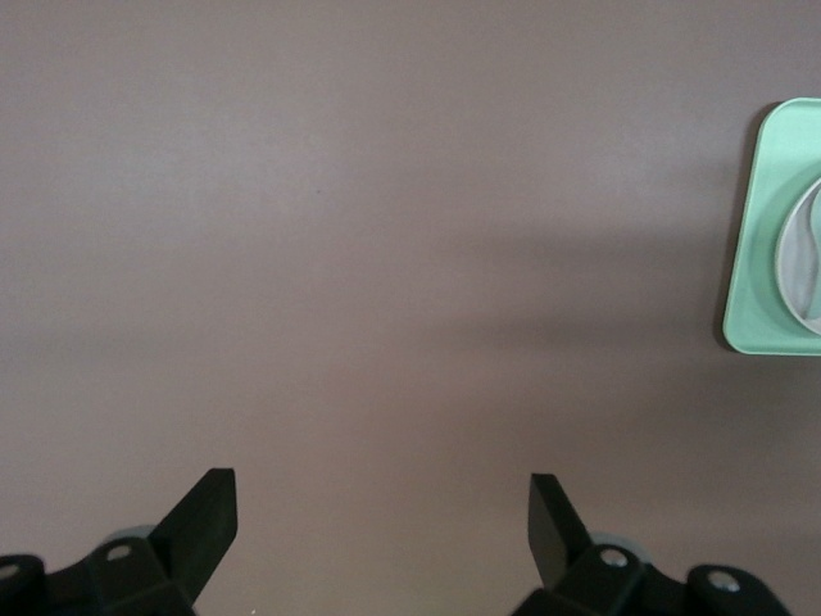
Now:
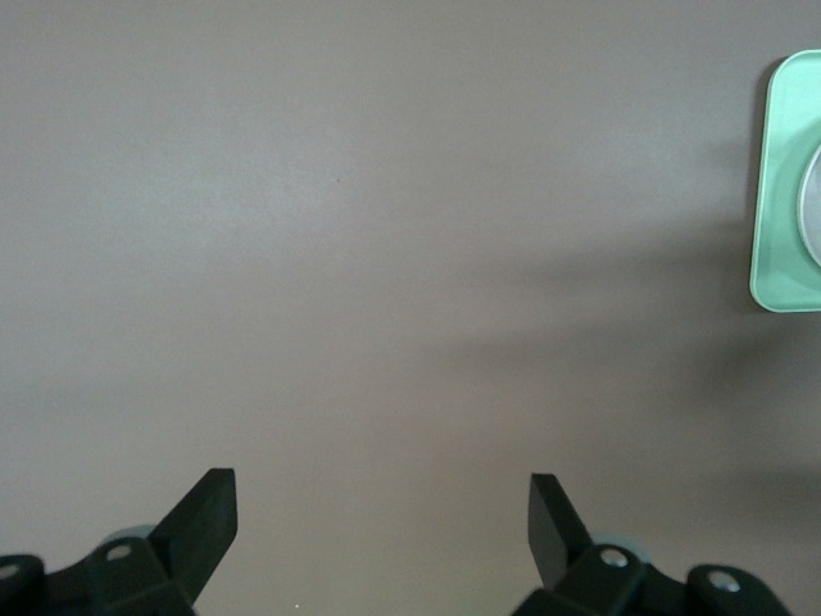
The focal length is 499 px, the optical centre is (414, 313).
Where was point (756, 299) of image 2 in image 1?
[727, 339]
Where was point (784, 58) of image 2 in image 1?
[779, 102]
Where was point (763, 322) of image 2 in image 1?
[732, 361]
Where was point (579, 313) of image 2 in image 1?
[553, 340]
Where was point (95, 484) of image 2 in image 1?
[46, 478]
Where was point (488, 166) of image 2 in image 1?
[473, 185]
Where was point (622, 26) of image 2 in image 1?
[622, 53]
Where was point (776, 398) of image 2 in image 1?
[736, 435]
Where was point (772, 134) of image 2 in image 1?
[760, 177]
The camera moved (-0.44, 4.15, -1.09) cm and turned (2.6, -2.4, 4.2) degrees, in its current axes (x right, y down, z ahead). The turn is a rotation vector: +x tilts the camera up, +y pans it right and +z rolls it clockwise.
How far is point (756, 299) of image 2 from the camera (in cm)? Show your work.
In image 1: (727, 339)
Lens distortion: small
Without the rotation = (727, 339) rotated by (-2.6, 2.4, -4.2) degrees = (760, 338)
Parallax in y = 338 - 299 = 39 px
Pixels from centre = 338 - 313 = 25 px
Depth = (focal length × move down - pixels from centre × move ahead) / parallax = (499 × 4.15 - 25 × (-1.09)) / 39 = (2070.85 - (-27.25)) / 39 = 2098.1 / 39 = 53.8 cm
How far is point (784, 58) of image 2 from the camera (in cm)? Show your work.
In image 1: (779, 102)
Lens distortion: small
Without the rotation = (779, 102) rotated by (-2.6, 2.4, -4.2) degrees = (788, 95)
Parallax in y = 95 - 58 = 37 px
Pixels from centre = 95 - 313 = -218 px
Depth = (focal length × move down - pixels from centre × move ahead) / parallax = (499 × 4.15 - (-218) × (-1.09)) / 37 = (2070.85 - 237.62) / 37 = 1833.23 / 37 = 49.5 cm
